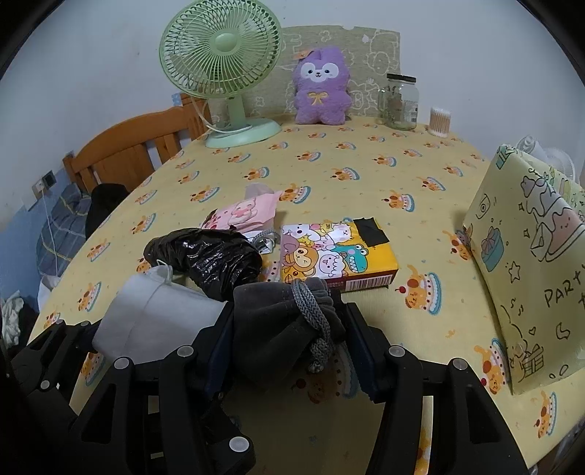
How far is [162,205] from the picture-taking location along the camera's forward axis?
0.26 m

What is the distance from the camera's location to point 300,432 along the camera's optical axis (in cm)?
8.6

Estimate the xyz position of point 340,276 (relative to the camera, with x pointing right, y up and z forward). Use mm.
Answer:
(29, -15, 128)

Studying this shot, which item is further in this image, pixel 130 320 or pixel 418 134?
pixel 418 134

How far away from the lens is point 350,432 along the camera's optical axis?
0.272 ft

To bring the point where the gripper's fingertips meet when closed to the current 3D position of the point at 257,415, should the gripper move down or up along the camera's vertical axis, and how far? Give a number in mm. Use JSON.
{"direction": "down", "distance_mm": 50}

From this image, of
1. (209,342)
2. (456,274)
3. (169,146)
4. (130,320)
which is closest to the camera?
(209,342)

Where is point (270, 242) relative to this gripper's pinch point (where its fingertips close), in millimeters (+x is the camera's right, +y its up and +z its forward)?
(-17, 43, 47)

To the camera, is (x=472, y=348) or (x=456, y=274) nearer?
(x=472, y=348)

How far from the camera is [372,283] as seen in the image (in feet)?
0.45

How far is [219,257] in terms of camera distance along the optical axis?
139 mm

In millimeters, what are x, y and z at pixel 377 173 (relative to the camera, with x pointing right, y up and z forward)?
(112, 100, 264)

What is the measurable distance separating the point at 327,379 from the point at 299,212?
15.2 centimetres

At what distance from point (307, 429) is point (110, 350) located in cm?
12.0

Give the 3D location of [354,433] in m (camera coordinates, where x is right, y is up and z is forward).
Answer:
(0.032, -0.092, 0.082)

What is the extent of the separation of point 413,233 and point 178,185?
31.3 cm

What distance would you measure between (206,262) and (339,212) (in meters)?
0.13

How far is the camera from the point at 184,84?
271 mm

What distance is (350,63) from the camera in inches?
16.45

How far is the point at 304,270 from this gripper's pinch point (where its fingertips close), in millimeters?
26

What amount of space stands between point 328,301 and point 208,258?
82mm

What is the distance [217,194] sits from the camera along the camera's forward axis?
0.26 meters

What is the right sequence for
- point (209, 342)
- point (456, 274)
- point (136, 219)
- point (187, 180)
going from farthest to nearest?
1. point (187, 180)
2. point (136, 219)
3. point (456, 274)
4. point (209, 342)

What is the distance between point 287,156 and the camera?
326 mm

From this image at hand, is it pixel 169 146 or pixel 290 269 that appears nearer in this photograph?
pixel 290 269

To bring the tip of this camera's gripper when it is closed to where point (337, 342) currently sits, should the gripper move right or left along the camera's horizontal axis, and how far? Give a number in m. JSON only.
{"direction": "right", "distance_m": 0.021}

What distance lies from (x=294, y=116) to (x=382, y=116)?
23.0 centimetres
